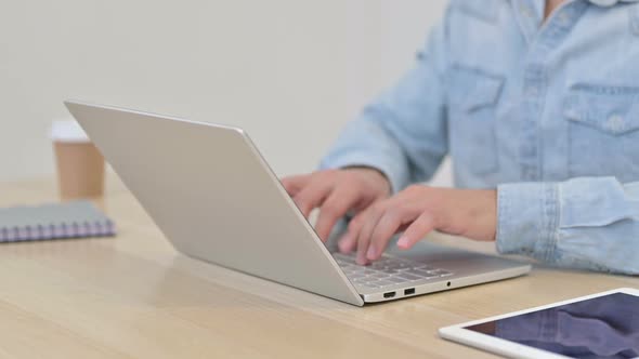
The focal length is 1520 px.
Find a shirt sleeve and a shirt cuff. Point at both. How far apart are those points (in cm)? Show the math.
Shirt sleeve: at (402, 124), depth ≈ 194.2 cm
Shirt cuff: at (374, 162), depth ≈ 180.1 cm
Difference across the image ≈ 6.5 cm
Depth difference = 194.2 - 180.1 = 14.1 cm
Straight-line distance = √(difference across the image² + depth difference²) = √(6.5² + 14.1²) = 15.5 cm
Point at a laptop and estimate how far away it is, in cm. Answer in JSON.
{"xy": [257, 211], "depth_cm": 139.4}
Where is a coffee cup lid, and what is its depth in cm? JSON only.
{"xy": [68, 132], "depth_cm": 195.0}
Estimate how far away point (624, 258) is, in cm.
150.6
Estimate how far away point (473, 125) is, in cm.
187.0
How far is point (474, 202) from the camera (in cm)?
153.0
